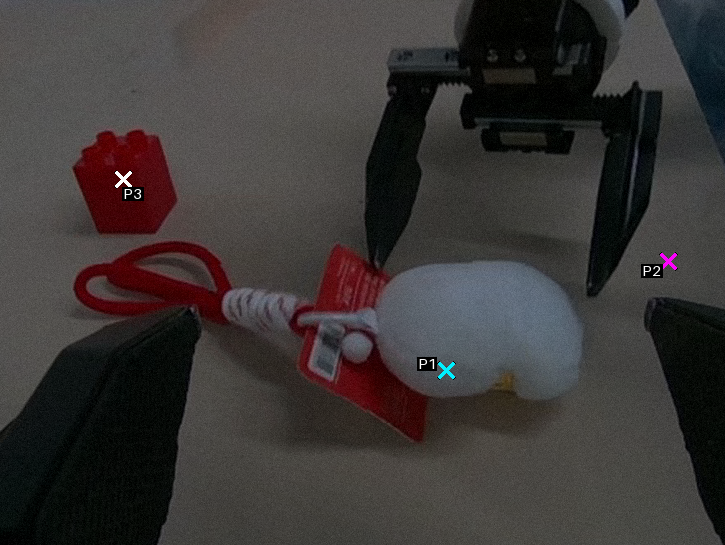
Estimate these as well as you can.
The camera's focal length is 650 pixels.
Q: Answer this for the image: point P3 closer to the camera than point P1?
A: No
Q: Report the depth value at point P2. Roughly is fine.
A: 0.27 m
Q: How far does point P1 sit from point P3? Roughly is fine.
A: 0.18 m
